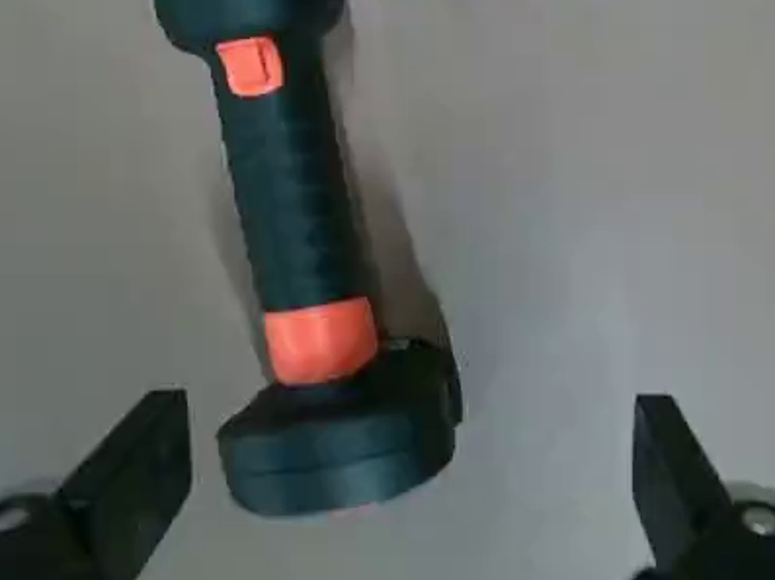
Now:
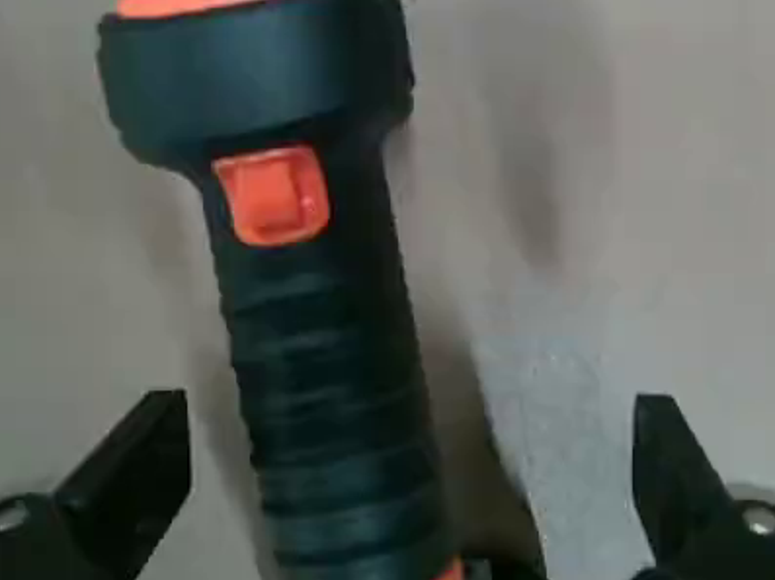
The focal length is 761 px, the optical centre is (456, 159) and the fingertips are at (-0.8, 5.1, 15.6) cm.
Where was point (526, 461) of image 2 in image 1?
[436, 275]
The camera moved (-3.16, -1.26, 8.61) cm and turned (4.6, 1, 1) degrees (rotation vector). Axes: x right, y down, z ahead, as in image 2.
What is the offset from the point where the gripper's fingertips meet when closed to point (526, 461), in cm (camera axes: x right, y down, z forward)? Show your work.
Match in image 1: (436, 275)
Lens distortion: small
Without the rotation = (436, 275) rotated by (-4.6, -1, -1) degrees = (425, 339)
Parallax in y = 339 - 461 = -122 px
Pixels from centre = 339 - 159 = 180 px
Depth = (focal length × move down - pixels from centre × move ahead) / parallax = (761 × (-1.26) - 180 × 8.61) / (-122) = (-958.86 - 1549.8) / (-122) = -2508.66 / (-122) = 20.6 cm
Right of the camera = (x - centre x) × depth / focal length = (526 - 456) × 20.6 / 761 = 1.9 cm
Down from the camera = (y - centre y) × depth / focal length = (461 - 159) × 20.6 / 761 = 8.2 cm
From the fingertips = (right, down, depth) - fingertips = (1.9, 8.2, 20.6) - (-0.8, 5.1, 15.6) = (2.7, 3.1, 5.0) cm
Would the fingertips close on that exact spot? no
